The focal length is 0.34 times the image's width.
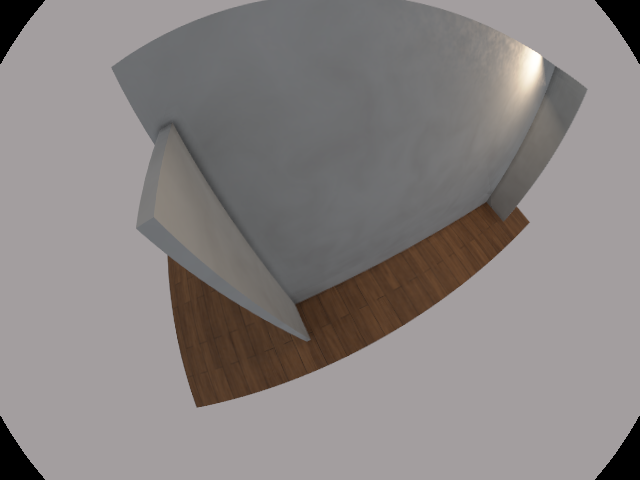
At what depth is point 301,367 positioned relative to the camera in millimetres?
2140

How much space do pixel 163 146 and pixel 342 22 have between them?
0.717m

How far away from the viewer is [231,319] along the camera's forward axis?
247.5cm

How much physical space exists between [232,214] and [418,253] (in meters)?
2.434

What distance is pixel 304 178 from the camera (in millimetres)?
1064

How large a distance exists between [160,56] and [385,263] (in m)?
2.794

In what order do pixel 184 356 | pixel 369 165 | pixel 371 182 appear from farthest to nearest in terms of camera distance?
pixel 184 356, pixel 371 182, pixel 369 165

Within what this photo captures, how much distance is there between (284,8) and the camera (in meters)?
0.401

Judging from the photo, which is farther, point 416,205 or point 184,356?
point 184,356

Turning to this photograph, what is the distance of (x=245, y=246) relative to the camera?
114.4cm

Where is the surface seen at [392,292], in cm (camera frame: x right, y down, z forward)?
(86.9, 62.9, 248.7)

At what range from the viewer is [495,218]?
2859 millimetres

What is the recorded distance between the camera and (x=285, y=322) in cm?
128.7

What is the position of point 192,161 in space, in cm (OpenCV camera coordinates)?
(-47.8, -29.4, 69.2)

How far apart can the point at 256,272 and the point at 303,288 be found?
1.159 metres

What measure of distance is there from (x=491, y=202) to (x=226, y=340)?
4532mm

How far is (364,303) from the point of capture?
2457 mm

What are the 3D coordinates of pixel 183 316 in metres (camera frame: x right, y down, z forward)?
(-1.893, 1.061, 2.516)

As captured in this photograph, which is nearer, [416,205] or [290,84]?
[290,84]

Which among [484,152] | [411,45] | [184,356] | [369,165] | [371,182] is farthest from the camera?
[184,356]

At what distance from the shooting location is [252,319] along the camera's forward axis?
2463mm

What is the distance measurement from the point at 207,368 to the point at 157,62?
9.562 ft
